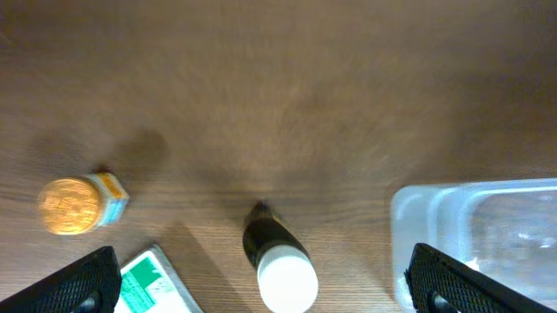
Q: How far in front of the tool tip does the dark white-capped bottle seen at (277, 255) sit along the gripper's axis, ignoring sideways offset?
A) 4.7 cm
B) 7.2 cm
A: A
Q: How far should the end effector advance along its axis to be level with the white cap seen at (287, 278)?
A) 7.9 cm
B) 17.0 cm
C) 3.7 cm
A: C
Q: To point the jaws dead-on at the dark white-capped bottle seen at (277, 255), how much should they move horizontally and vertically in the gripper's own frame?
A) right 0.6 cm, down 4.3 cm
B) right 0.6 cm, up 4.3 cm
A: A
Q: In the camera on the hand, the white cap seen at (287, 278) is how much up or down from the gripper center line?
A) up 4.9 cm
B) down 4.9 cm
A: B
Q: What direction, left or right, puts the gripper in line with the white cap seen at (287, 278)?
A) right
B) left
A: A
